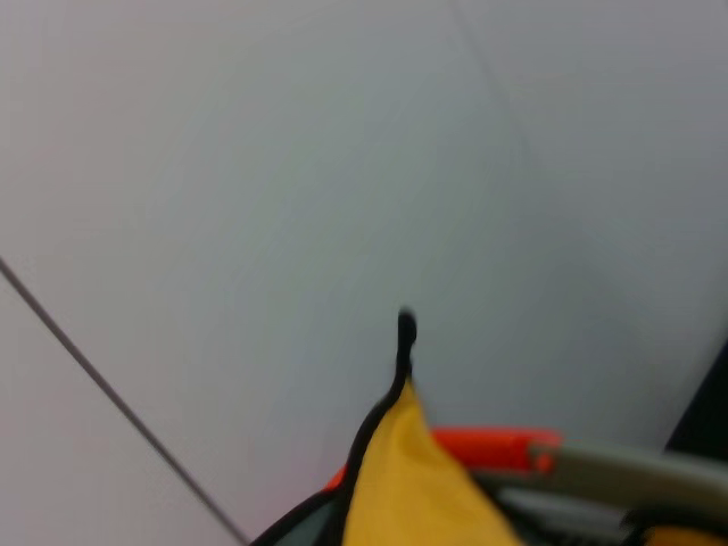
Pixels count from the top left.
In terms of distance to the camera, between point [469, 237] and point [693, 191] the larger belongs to point [693, 191].
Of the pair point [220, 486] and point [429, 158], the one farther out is point [429, 158].
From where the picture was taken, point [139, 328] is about 0.386 m away.
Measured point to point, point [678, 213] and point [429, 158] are 0.290 m apart.
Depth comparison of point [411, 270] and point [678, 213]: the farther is point [678, 213].
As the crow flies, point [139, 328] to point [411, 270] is 0.191 m.
